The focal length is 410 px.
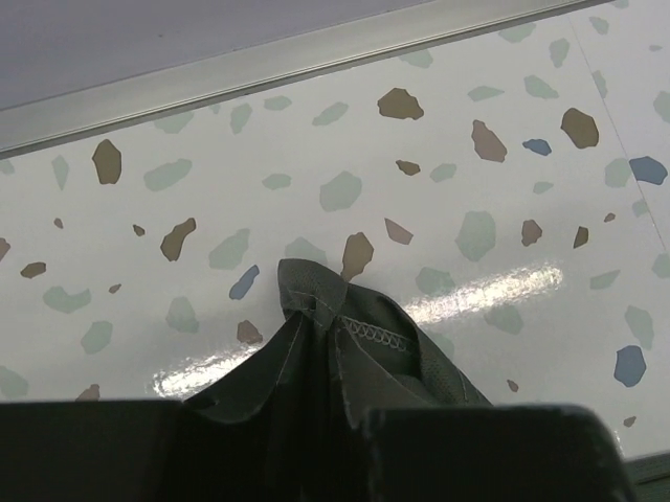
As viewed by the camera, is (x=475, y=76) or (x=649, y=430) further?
(x=475, y=76)

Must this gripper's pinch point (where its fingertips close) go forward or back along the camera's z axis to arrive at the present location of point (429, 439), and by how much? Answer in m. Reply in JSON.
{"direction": "back", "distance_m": 0.116}

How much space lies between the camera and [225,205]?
16.9 cm

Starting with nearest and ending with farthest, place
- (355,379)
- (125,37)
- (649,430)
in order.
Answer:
(355,379)
(649,430)
(125,37)

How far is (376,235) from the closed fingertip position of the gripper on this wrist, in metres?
0.04

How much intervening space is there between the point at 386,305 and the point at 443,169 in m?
0.06

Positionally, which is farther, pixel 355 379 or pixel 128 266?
pixel 128 266

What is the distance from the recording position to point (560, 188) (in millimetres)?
168

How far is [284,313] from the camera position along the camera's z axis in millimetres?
160

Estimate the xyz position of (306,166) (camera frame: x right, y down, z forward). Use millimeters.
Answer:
(-15, -37, 171)

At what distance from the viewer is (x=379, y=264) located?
0.538ft

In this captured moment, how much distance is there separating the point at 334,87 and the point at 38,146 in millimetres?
132

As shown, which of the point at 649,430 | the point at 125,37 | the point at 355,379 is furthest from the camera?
the point at 125,37

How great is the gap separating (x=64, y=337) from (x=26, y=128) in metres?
0.10

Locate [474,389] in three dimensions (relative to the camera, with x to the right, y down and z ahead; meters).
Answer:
(0.050, 0.051, 0.154)

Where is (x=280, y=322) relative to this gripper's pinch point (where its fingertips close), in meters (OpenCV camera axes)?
(-0.016, 0.002, 0.012)

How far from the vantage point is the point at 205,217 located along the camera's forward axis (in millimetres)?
168

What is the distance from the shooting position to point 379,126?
0.571 feet

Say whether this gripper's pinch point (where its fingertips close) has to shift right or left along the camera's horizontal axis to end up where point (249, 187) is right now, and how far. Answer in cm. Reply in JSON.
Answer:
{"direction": "left", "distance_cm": 3.0}

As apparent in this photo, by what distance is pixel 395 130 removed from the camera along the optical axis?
173mm

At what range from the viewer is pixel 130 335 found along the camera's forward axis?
161mm

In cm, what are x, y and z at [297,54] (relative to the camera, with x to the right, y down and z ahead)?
(-2.0, -8.9, 18.2)

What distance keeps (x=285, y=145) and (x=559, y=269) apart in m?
0.12

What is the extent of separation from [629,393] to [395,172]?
0.410ft

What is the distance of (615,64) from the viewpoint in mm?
177

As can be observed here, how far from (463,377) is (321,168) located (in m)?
0.10
